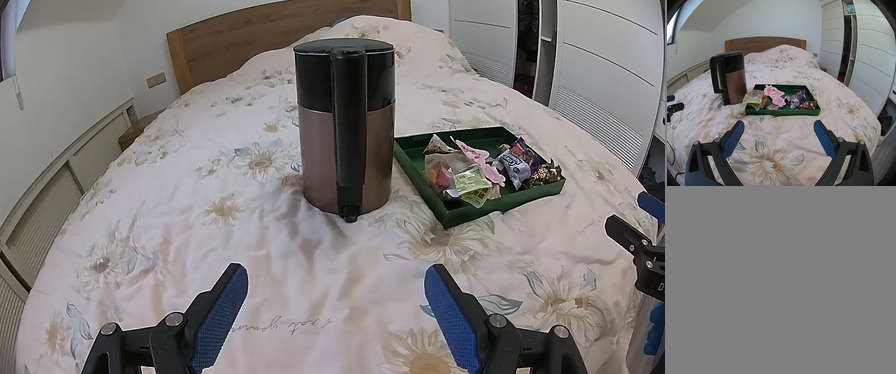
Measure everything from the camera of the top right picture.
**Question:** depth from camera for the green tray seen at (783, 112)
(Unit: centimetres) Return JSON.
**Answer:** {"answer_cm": 32.1}

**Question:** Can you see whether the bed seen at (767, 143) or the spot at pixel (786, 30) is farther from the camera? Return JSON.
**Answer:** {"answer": "spot at pixel (786, 30)"}

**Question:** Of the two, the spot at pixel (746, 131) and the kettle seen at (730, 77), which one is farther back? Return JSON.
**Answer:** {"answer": "kettle seen at (730, 77)"}

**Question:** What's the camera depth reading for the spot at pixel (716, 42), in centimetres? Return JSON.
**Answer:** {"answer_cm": 141.1}

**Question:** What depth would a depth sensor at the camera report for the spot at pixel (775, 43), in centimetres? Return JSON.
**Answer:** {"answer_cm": 165.7}

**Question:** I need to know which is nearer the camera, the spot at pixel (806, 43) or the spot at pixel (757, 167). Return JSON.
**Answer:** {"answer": "spot at pixel (757, 167)"}

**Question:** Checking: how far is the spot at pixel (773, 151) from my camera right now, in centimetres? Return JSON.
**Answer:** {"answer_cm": 20.1}

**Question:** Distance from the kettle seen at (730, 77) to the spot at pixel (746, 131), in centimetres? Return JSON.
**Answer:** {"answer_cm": 22.2}

